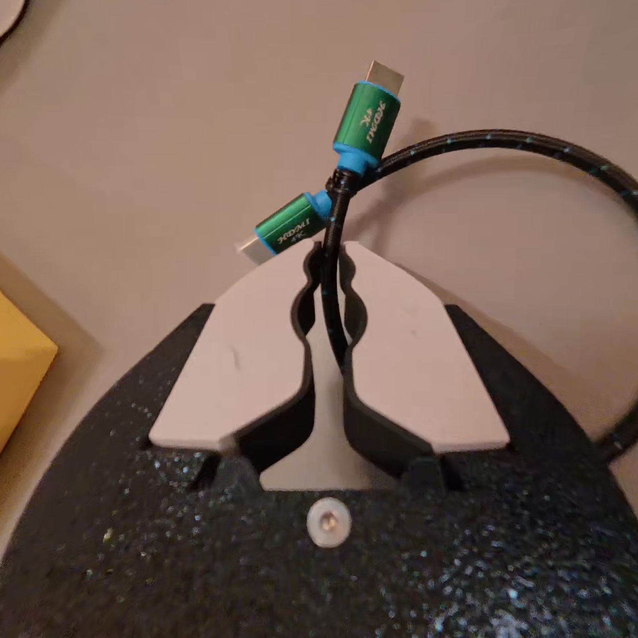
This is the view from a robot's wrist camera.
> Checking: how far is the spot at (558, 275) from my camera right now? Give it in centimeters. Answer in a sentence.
The spot at (558, 275) appears at a camera distance of 14.0 cm.
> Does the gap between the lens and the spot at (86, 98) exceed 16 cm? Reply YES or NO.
YES
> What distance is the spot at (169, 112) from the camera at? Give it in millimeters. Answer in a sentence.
The range from the camera to the spot at (169, 112) is 210 mm.
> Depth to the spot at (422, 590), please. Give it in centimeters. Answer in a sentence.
From the viewpoint of this photo, the spot at (422, 590) is 4.7 cm away.
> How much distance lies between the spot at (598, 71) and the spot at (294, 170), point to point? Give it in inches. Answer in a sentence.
Measured point to point, the spot at (598, 71) and the spot at (294, 170) are 5.5 in apart.
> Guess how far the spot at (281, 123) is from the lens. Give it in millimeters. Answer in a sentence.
Relative to the camera, the spot at (281, 123) sits at a depth of 184 mm.
